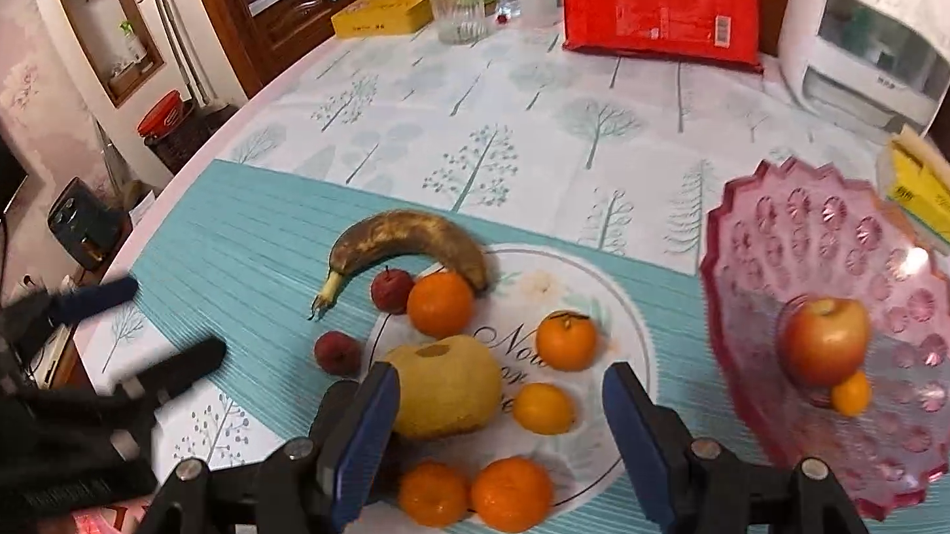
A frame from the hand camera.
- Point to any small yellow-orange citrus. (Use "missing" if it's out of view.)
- column 543, row 408
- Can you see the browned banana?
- yes
